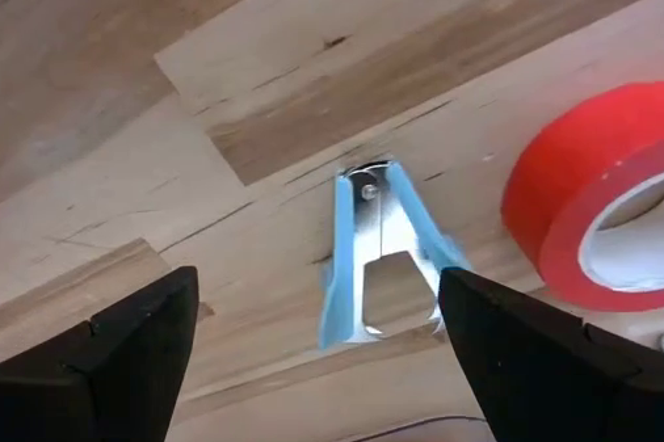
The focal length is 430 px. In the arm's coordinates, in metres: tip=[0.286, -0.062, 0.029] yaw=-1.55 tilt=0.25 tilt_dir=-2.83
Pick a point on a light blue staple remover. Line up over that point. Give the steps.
Light blue staple remover: pixel (386, 226)
Going straight down, the gripper lands at: (303, 217)
Error right in the picture: about 0.025 m
Error up in the picture: about 0.000 m
Picture right, in the arm's axes = (cos(yaw), sin(yaw)) = (cos(-1.55), sin(-1.55)) = (0.021, -1.000)
Picture up, in the arm's axes = (-sin(yaw), cos(yaw)) = (1.000, 0.021)
Move = error right * picture right + error up * picture up = 0.025 * (0.021, -1.000) + 0.000 * (1.000, 0.021) = (0.001, -0.025) m
Goal = tip + move = (0.286, -0.062) + (0.001, -0.025) = (0.287, -0.087) m
Length of the move = sqrt(0.001^2 + (-0.025)^2) = 0.025 m
Lined up before moving (within 0.02 m)? 0.025 >= 0.02, so no
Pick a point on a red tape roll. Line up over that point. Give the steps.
Red tape roll: pixel (616, 147)
Going straight down, the gripper lands at: (303, 217)
Error right in the picture: about 0.070 m
Error up in the picture: about 0.035 m
Picture right, in the arm's axes = (cos(yaw), sin(yaw)) = (cos(-1.55), sin(-1.55)) = (0.021, -1.000)
Picture up, in the arm's axes = (-sin(yaw), cos(yaw)) = (1.000, 0.021)
Move = error right * picture right + error up * picture up = 0.070 * (0.021, -1.000) + 0.035 * (1.000, 0.021) = (0.036, -0.069) m
Goal = tip + move = (0.286, -0.062) + (0.036, -0.069) = (0.322, -0.131) m
Length of the move = sqrt(0.036^2 + (-0.069)^2) = 0.078 m
Lined up before moving (within 0.02 m)? 0.078 >= 0.02, so no
